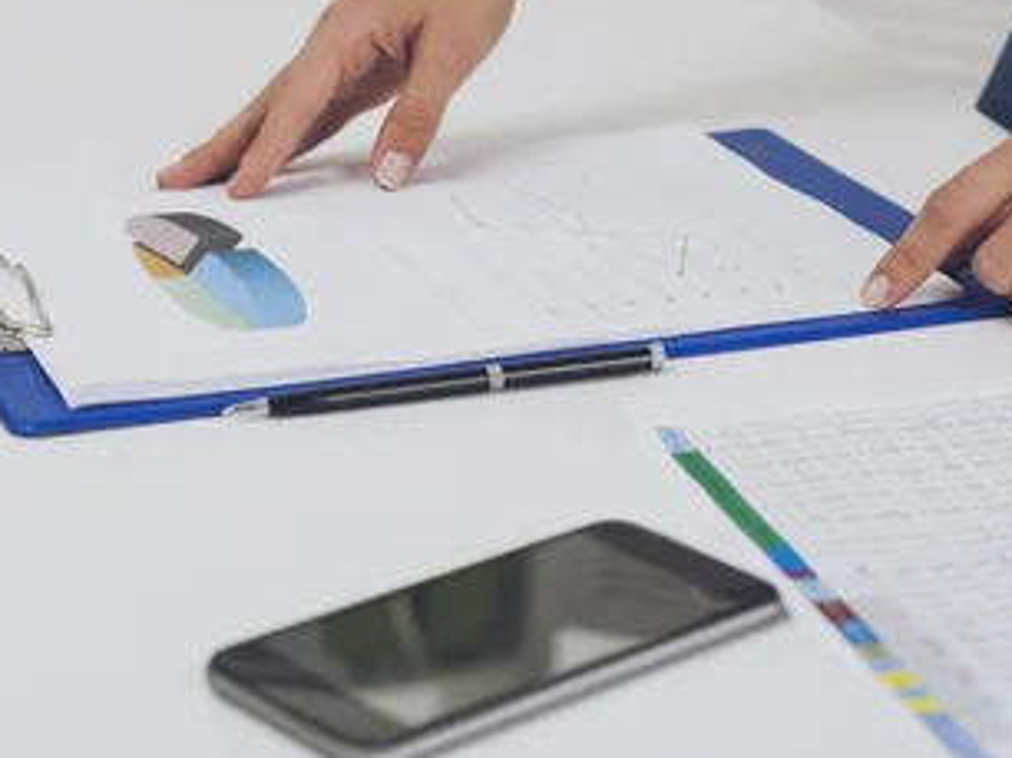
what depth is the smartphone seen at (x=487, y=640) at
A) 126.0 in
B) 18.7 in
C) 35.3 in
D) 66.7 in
C
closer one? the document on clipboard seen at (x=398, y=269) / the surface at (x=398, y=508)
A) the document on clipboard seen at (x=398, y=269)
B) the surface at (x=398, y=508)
B
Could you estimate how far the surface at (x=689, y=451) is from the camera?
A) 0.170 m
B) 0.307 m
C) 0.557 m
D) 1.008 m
D
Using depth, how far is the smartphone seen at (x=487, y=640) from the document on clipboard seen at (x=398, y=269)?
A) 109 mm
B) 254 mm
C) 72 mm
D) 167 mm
B
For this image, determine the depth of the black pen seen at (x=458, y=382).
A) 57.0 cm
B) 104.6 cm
B
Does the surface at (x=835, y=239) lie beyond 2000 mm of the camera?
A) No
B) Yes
A
